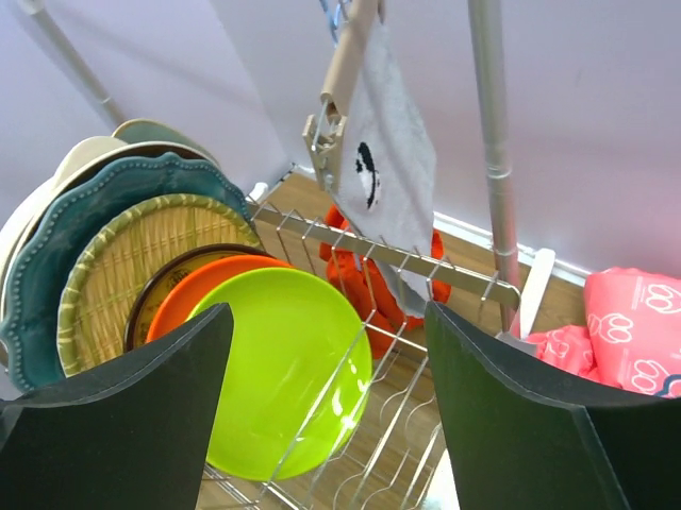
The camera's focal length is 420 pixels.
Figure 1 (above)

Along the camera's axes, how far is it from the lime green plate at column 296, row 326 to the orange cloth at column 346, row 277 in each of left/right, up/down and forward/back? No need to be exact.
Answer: right 0.04 m / up 0.03 m / forward 0.10 m
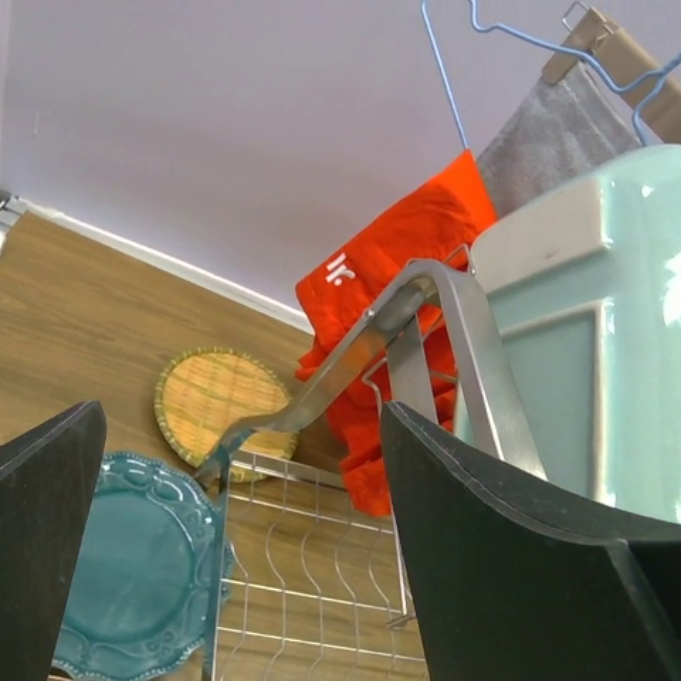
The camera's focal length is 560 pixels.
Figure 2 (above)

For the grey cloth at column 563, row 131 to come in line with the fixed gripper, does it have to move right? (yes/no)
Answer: no
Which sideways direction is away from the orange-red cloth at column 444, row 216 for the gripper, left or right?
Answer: left
